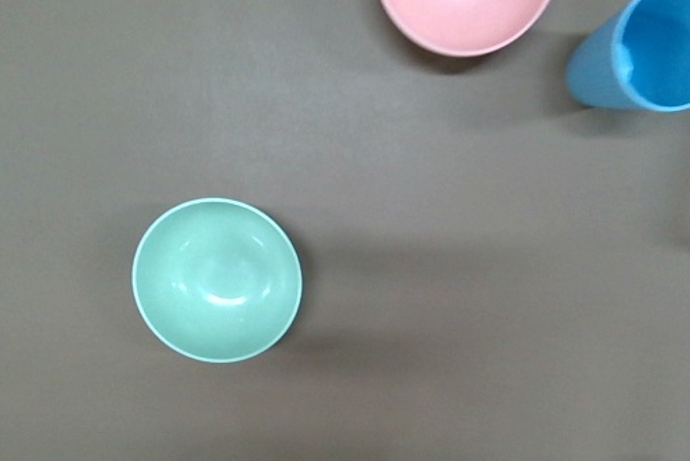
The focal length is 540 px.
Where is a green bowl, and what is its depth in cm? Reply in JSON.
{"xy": [217, 274], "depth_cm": 47.1}
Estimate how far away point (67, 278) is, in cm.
47.8
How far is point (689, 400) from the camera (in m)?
0.515
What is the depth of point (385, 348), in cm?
49.8
